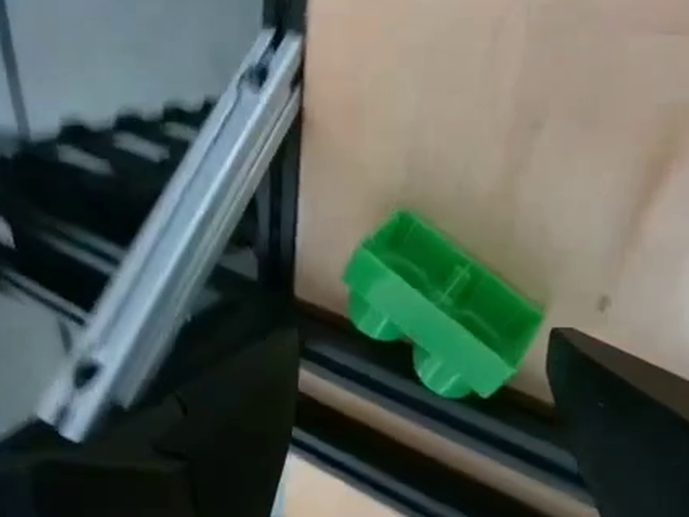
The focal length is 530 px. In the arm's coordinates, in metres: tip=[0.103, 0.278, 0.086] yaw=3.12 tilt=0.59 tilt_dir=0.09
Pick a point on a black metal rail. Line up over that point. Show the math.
Black metal rail: pixel (386, 368)
Spot straight below the gripper: (538, 235)
Offset right in the image ≈ -0.047 m
Offset up in the image ≈ -0.060 m
Image right, in the arm's axes = (cos(yaw), sin(yaw)) = (cos(3.12), sin(3.12)) = (-1.000, 0.022)
Image up, in the arm's axes = (-sin(yaw), cos(yaw)) = (-0.022, -1.000)
Move = offset right · image right + offset up · image up = -0.047 · (-1.000, 0.022) + (-0.060) · (-0.022, -1.000) = (0.048, 0.059) m
Target = tip + move = (0.103, 0.278) + (0.048, 0.059) = (0.151, 0.337) m
Distance to move = √(0.048² + 0.059²) = 0.076 m
Lined up before the move (within 0.02 m)? 0.076 ≥ 0.02, so no
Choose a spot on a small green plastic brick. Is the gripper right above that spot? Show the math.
Small green plastic brick: pixel (441, 308)
Spot straight below the gripper: (538, 235)
Offset right in the image ≈ -0.020 m
Offset up in the image ≈ -0.019 m
Image right, in the arm's axes = (cos(yaw), sin(yaw)) = (cos(3.12), sin(3.12)) = (-1.000, 0.022)
Image up, in the arm's axes = (-sin(yaw), cos(yaw)) = (-0.022, -1.000)
Move = offset right · image right + offset up · image up = -0.020 · (-1.000, 0.022) + (-0.019) · (-0.022, -1.000) = (0.020, 0.019) m
Target = tip + move = (0.103, 0.278) + (0.020, 0.019) = (0.123, 0.297) m
Distance to move = √(0.020² + 0.019²) = 0.028 m
Lined up (within 0.02 m)? 0.028 ≥ 0.02, so no
